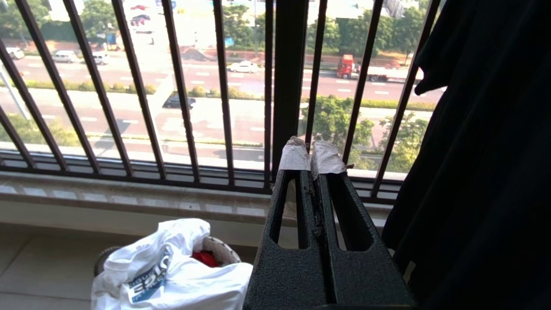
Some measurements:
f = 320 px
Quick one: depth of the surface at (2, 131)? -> 1.212 metres.
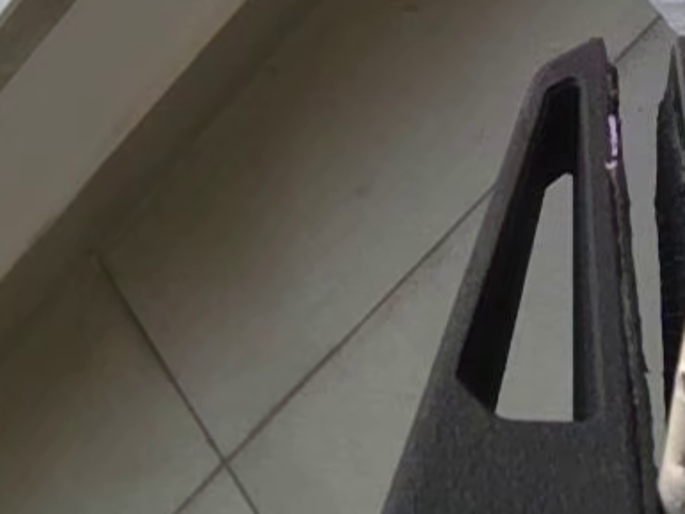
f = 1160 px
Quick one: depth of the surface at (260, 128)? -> 1.080 metres.
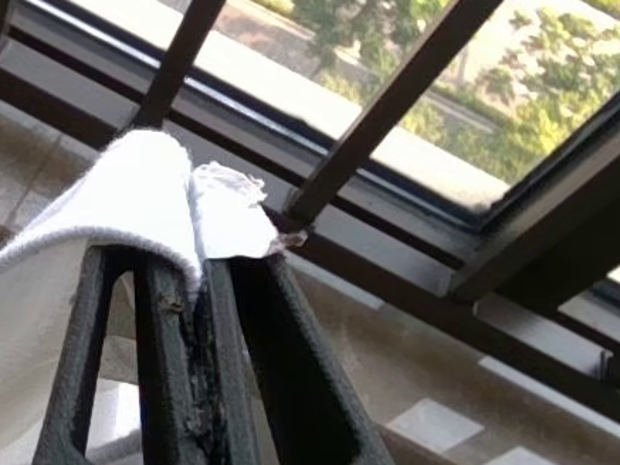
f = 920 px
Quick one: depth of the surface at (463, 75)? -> 0.621 metres.
